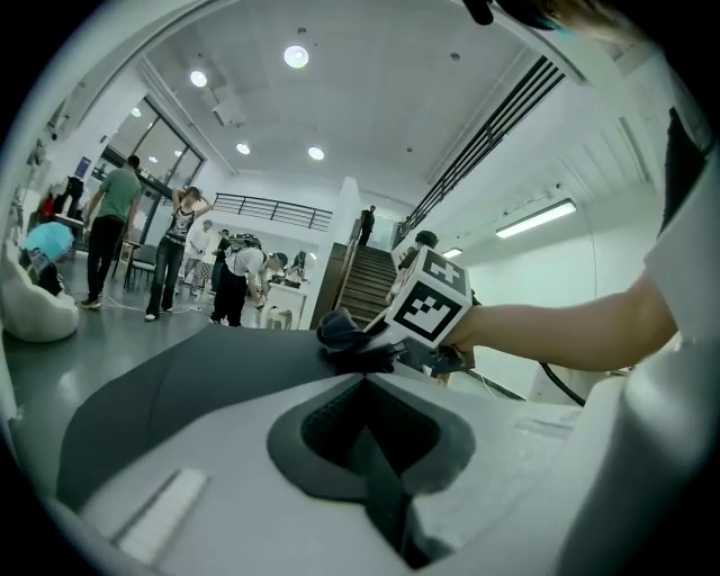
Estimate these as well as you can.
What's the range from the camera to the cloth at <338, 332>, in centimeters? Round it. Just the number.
27
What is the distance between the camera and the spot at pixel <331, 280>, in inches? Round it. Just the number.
61
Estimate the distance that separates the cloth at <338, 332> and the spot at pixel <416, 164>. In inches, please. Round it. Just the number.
253
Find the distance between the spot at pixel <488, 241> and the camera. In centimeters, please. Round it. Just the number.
288
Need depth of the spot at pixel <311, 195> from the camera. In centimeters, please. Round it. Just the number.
567
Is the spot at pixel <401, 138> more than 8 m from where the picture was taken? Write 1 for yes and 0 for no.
0
